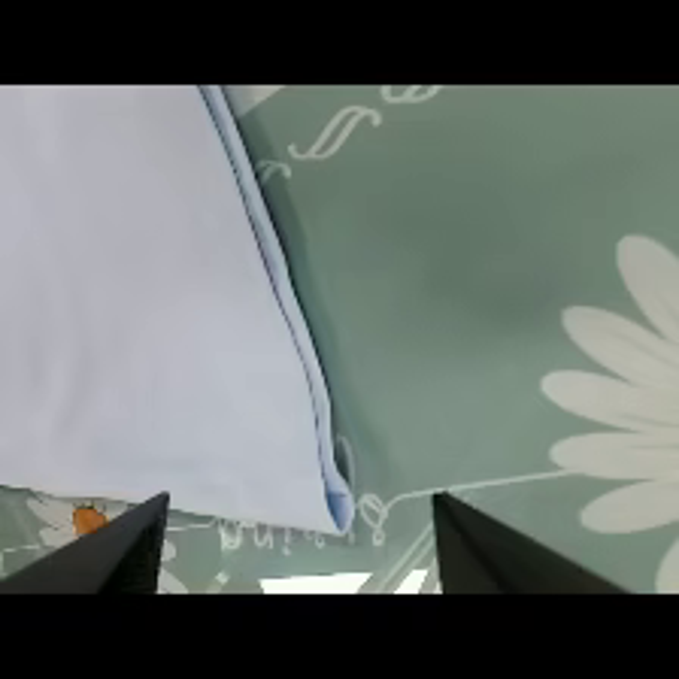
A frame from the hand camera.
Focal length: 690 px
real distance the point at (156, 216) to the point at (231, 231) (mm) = 37
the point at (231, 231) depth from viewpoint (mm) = 244
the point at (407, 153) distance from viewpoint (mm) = 199
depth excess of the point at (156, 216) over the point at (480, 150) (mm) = 75
